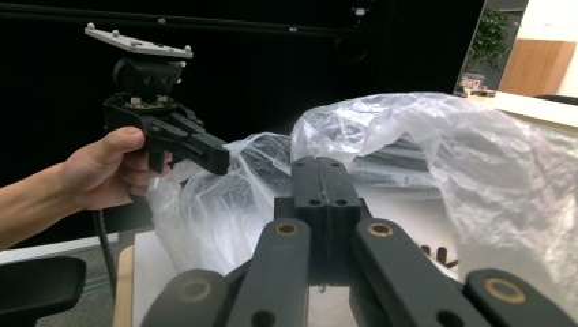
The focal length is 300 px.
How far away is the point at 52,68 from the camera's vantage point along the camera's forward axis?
1.039 metres

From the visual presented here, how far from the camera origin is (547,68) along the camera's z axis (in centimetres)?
404.5

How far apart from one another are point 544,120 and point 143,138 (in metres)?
1.570

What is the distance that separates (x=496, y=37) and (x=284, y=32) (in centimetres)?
456.1

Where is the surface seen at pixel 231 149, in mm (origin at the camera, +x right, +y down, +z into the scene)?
(-45, -11, 234)

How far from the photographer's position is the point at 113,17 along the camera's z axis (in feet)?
3.456

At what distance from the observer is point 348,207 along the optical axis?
3.19 inches

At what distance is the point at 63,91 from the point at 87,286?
2.663ft

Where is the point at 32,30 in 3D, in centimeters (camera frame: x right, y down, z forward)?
(-84.8, -43.9, 97.5)

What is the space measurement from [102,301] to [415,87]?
1676mm

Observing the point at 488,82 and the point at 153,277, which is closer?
the point at 153,277

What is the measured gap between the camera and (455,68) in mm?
1270

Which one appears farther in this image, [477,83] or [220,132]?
[477,83]

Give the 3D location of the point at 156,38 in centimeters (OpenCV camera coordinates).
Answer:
(-51.3, -48.2, 114.2)

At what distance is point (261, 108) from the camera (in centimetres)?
147.2

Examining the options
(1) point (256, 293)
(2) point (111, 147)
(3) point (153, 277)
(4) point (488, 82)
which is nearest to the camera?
(1) point (256, 293)

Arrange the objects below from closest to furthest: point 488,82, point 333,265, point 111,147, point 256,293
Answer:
point 256,293 < point 333,265 < point 111,147 < point 488,82

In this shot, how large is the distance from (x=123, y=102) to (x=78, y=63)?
105.8cm

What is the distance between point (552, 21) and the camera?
3932mm

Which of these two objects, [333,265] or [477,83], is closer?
[333,265]

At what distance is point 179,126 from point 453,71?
135.3 centimetres

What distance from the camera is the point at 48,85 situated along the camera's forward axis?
105.2 cm

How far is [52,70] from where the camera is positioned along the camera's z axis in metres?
1.040
